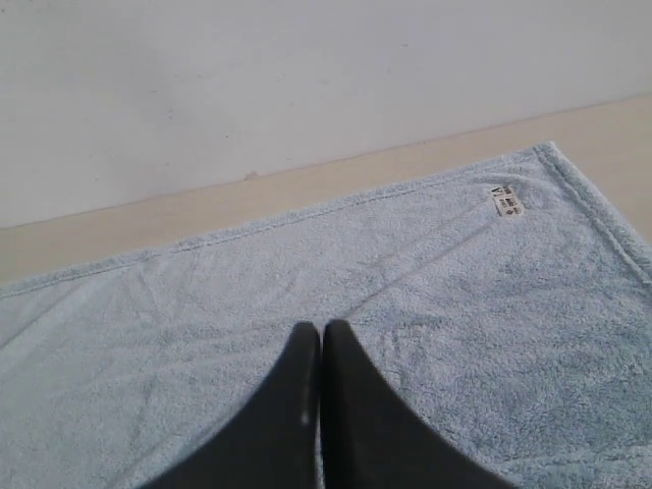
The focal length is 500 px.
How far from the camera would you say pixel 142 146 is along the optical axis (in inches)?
26.05

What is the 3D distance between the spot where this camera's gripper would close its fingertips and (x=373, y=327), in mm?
260

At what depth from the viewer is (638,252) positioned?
1.196ft

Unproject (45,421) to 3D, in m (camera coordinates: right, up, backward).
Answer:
(-0.217, -0.155, -0.395)

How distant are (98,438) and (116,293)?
18.6 centimetres

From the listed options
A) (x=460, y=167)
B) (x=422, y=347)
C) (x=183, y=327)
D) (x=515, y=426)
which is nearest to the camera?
(x=515, y=426)

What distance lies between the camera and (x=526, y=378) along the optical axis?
0.304m

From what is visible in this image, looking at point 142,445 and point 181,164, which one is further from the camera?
point 181,164

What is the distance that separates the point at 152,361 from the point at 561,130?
478mm

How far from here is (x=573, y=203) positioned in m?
0.437

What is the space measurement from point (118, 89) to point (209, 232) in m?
0.217

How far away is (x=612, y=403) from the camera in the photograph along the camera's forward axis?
27.7 centimetres

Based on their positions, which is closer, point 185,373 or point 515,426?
point 515,426

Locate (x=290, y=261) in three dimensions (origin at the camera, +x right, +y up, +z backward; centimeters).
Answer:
(-3.2, -3.7, -47.9)

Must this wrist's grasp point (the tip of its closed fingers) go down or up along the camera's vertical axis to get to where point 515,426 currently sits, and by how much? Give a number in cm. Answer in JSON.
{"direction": "down", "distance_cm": 8.1}

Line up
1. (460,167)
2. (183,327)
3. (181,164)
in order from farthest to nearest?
(181,164) > (460,167) > (183,327)

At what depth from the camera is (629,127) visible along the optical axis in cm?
52.2

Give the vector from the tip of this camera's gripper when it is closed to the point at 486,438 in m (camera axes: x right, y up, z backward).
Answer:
(0.090, -0.087, -0.160)

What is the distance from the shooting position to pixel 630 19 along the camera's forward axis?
0.547 m

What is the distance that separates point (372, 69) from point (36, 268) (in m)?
0.477

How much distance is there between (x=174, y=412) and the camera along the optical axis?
366 mm

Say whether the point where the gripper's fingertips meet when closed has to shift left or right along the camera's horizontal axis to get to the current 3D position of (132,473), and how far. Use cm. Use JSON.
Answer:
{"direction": "left", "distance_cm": 12.4}

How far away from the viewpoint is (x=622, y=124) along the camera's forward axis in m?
0.531

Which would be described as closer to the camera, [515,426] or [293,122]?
[515,426]

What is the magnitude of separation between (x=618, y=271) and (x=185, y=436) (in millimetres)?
321

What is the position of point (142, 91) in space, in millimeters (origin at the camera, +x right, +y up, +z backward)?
(-222, 161, -618)
